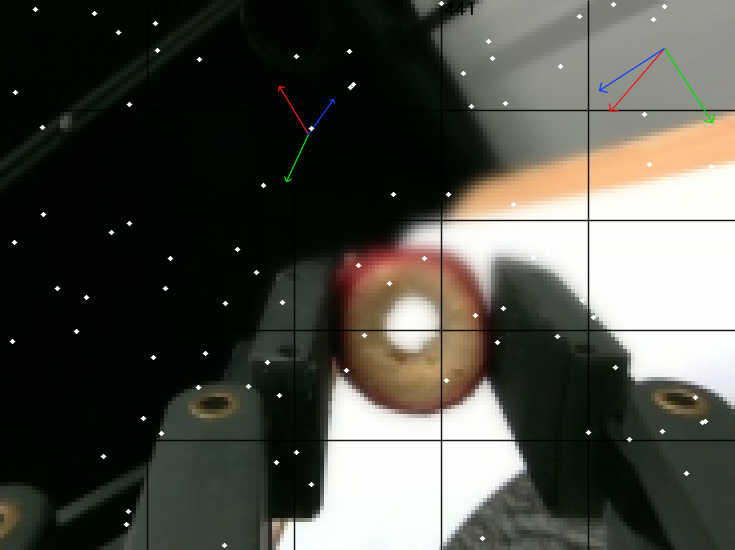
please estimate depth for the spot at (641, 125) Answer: 5.2 feet
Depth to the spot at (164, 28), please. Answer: 4.3 feet
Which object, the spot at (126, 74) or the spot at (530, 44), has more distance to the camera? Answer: The spot at (530, 44)
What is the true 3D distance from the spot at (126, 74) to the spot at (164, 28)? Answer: 0.5 feet
